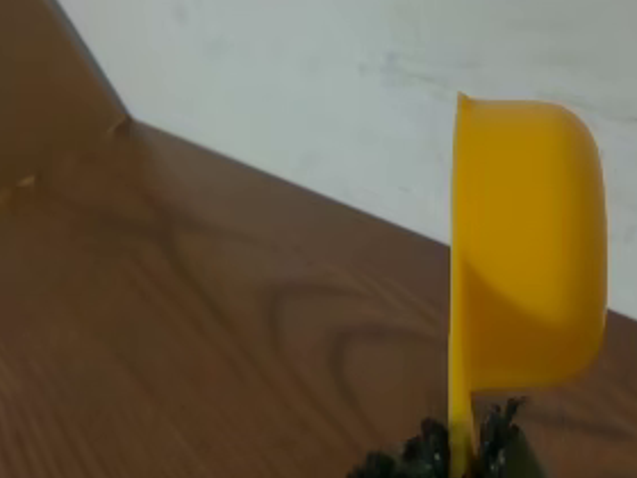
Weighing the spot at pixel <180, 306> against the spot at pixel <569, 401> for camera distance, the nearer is the spot at pixel <569, 401>.
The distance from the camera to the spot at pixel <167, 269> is 659 mm.
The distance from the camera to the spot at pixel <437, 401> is 414 mm.
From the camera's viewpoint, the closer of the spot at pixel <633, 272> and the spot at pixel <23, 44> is the spot at pixel <633, 272>.
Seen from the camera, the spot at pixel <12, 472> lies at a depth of 531 mm.
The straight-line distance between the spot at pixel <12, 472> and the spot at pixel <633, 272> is 422 mm.
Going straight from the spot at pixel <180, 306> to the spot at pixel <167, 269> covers 63 mm.
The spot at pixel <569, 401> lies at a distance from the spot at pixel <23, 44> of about 781 mm.
